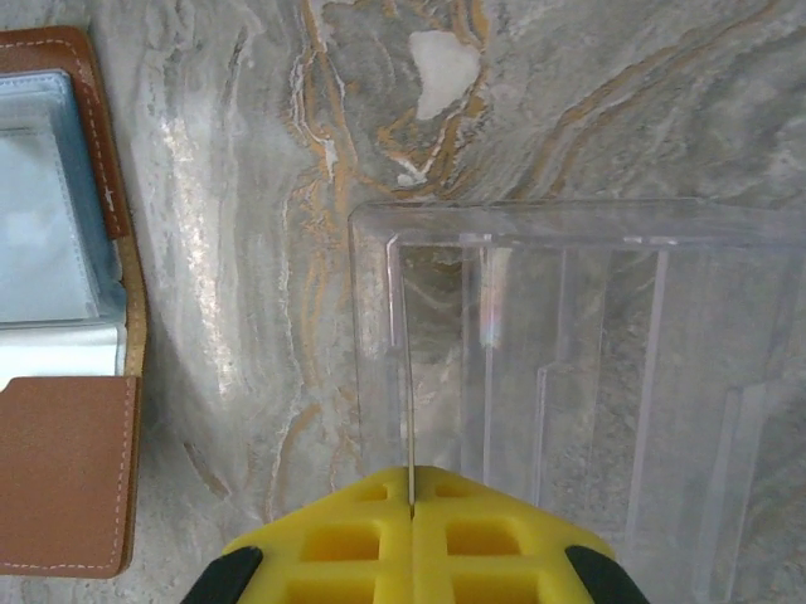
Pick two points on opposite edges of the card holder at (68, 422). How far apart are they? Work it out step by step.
True span ≈ 15.3 cm
Edge pixels: (73, 28), (73, 575)
Apparent span = 575 - 28 = 547 px
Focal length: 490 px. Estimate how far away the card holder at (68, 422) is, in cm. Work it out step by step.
Distance = focal length * true span / apparent span = 490 * 15.3 / 547 = 13.7 cm
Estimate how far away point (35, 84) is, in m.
0.131
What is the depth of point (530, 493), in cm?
15.7
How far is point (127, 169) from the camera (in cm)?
14.4
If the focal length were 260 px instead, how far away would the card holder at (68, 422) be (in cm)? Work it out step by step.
Distance = focal length * true span / apparent span = 260 * 15.3 / 547 = 7.3 cm
